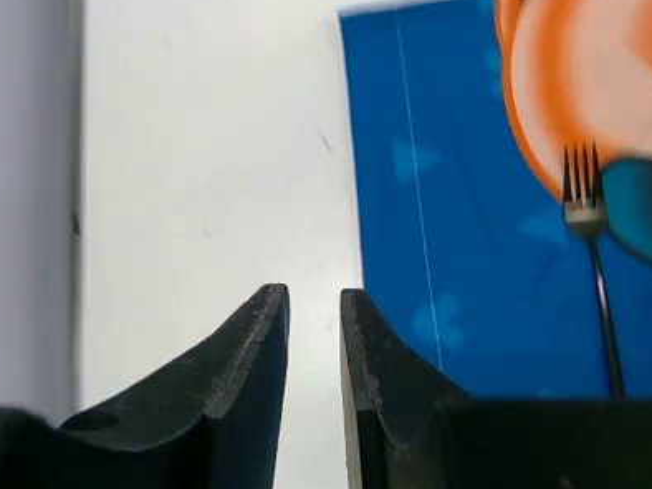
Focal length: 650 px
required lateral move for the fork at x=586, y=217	Right
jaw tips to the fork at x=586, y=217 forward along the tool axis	19 centimeters
